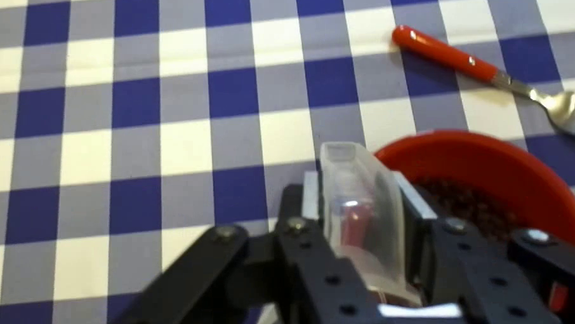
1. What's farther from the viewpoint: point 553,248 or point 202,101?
point 202,101
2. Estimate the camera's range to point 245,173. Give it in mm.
363 mm
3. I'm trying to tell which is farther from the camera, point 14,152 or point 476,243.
point 14,152
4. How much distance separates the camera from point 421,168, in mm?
337 mm
